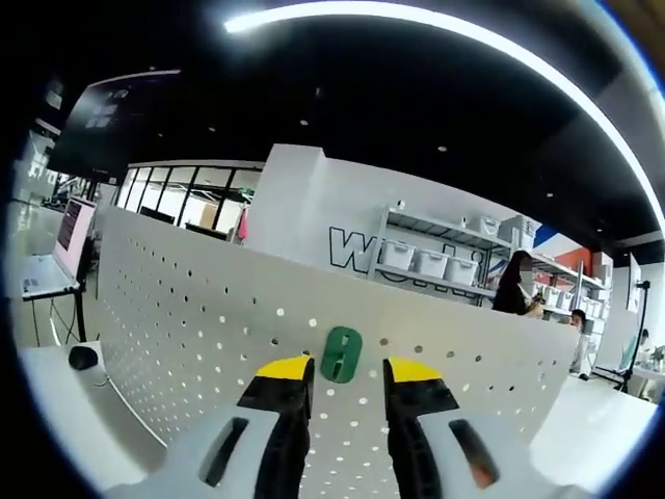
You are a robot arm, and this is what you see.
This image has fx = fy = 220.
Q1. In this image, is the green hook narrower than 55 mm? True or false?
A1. True

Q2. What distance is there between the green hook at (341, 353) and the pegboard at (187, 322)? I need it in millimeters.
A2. About 149 mm

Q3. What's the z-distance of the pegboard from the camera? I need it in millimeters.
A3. About 164 mm

